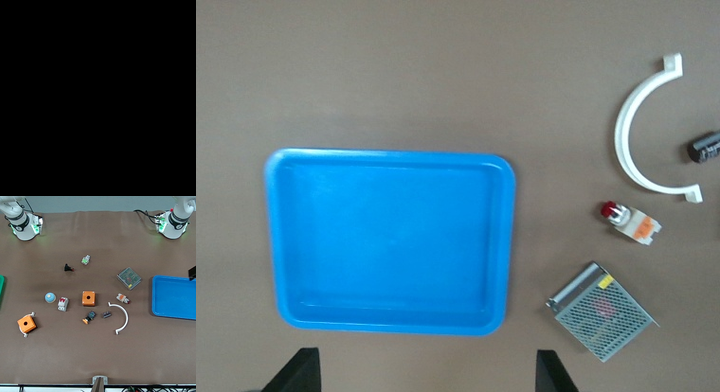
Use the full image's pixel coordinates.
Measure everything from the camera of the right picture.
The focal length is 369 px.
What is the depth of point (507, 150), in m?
0.506
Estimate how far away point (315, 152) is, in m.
0.482
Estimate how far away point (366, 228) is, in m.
0.533
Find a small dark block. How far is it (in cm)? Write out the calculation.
Position in the image: (712, 145)
Endpoints: (707, 134), (716, 156)
Apparent span = √((716 - 707)² + (156 - 134)²) = 24 px
True span ≈ 3.2 cm
Depth = focal length × true span / apparent span = 369 × 3.2 / 24 = 49.2 cm
